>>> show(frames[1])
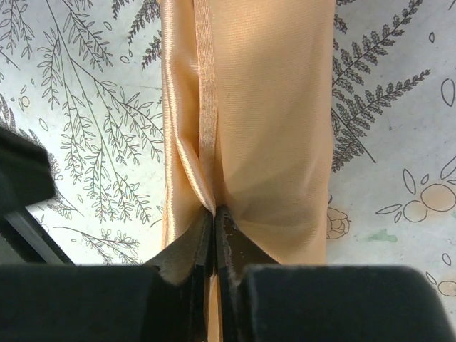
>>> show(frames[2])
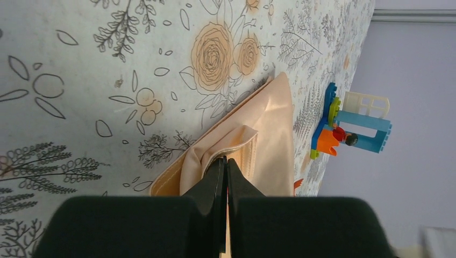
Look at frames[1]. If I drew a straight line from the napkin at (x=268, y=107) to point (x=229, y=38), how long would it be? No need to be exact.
About 28 millimeters.

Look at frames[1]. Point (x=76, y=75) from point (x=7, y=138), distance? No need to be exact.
About 77 millimeters.

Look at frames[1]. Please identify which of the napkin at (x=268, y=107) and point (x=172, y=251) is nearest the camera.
Point (x=172, y=251).

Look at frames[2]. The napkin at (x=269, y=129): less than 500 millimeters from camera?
Yes.

